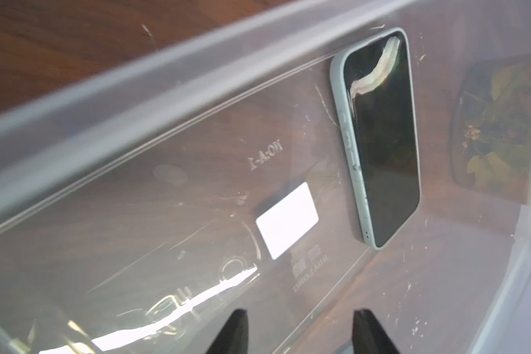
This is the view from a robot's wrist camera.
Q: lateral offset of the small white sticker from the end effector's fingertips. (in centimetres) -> left 0.6 cm
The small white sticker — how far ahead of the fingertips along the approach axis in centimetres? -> approx. 7.8 cm
